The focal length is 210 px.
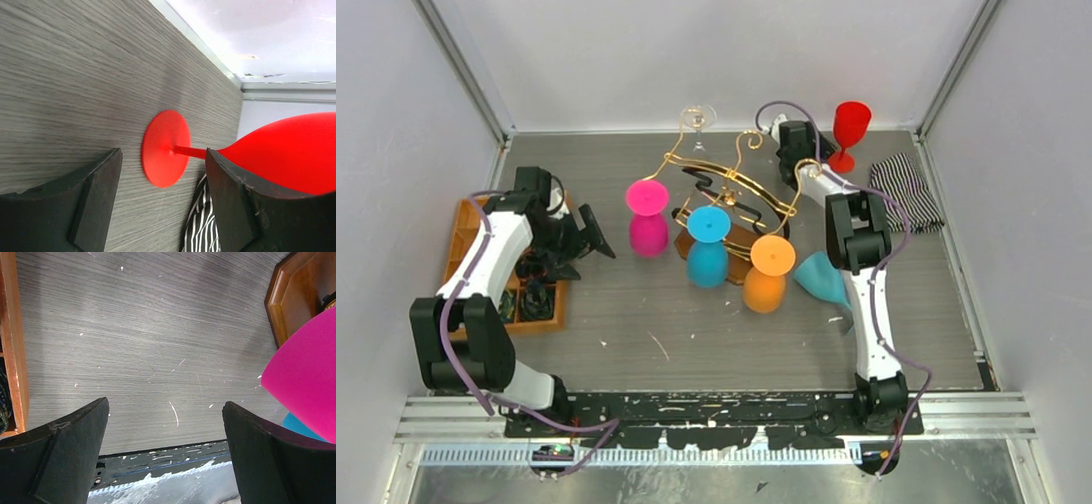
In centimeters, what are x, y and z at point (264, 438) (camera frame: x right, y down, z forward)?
(4.0, 2.5, 8.6)

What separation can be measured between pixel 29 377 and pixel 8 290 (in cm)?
10.8

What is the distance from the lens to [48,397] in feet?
0.763

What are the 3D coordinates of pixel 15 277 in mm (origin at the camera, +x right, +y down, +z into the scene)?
(-112, -75, 150)

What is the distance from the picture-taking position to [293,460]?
6.6 cm

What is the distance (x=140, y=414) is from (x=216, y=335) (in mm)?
161

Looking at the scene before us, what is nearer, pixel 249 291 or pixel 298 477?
pixel 298 477

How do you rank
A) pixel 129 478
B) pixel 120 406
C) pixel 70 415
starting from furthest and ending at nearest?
pixel 129 478, pixel 120 406, pixel 70 415

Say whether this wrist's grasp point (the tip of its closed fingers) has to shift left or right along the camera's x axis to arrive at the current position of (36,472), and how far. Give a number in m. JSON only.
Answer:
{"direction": "left", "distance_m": 0.042}

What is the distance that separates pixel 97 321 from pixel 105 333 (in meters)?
0.015

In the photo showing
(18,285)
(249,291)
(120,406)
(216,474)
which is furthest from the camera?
(216,474)

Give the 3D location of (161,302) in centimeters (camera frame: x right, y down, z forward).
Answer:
(-0.7, -7.9, 21.3)

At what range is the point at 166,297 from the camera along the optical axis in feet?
0.695

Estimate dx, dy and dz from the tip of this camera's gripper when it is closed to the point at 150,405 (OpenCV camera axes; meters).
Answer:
(-0.024, 0.024, 0.163)

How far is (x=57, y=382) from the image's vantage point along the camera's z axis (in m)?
0.224

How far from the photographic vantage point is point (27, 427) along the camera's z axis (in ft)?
0.814

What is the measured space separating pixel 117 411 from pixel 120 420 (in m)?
0.024

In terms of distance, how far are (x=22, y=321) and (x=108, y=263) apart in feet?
0.289

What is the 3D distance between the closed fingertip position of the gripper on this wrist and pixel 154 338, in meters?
0.110

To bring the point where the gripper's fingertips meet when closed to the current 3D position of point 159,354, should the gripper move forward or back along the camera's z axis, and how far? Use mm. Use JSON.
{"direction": "forward", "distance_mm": 106}

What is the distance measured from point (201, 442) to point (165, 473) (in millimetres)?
114

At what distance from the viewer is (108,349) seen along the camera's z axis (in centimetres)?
22.4

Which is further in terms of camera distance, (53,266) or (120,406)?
(120,406)

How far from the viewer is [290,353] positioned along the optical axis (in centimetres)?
14.8

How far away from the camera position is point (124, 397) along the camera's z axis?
0.279m

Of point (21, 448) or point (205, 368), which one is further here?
point (205, 368)

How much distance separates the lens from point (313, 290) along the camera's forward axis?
26.4 centimetres
